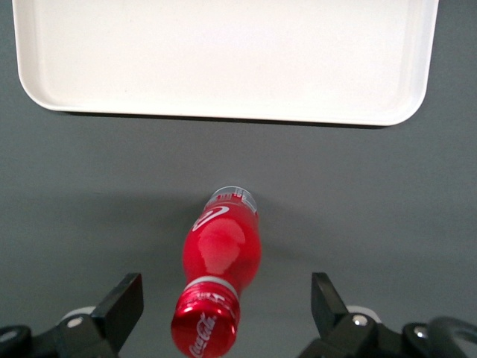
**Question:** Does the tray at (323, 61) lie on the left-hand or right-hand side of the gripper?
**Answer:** Right.

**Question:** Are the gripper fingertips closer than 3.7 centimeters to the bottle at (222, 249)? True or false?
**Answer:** True.

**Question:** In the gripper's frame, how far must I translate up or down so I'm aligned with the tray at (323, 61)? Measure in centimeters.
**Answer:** 14.7 centimeters up.

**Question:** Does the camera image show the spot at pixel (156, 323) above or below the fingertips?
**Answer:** Below.

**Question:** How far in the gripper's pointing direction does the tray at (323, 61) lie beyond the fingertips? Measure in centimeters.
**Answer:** 13.0 centimeters.

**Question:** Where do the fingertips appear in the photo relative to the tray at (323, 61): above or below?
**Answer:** Below.

